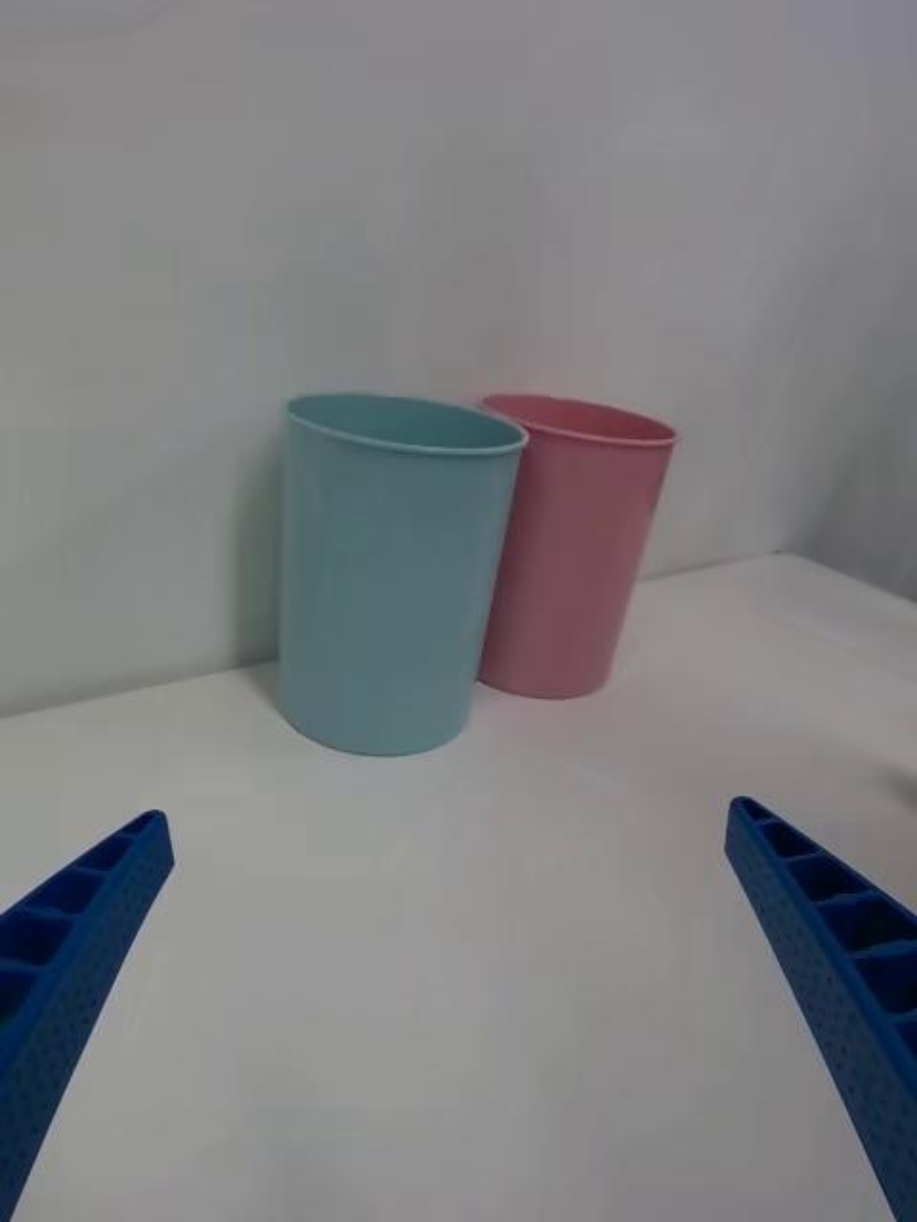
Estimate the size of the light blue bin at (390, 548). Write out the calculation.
True size ~ 26.8 cm
Edges: (352, 751), (411, 399)
Size in the image = sqrt((411 - 352)**2 + (751 - 399)**2) = 357 px
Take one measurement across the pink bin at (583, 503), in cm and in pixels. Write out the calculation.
True size ~ 25.8 cm
Edges: (576, 696), (579, 402)
Size in the image = sqrt((579 - 576)**2 + (696 - 402)**2) = 294 px
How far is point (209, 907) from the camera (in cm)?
37.7
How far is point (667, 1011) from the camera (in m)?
0.36
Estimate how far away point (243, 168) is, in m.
0.46
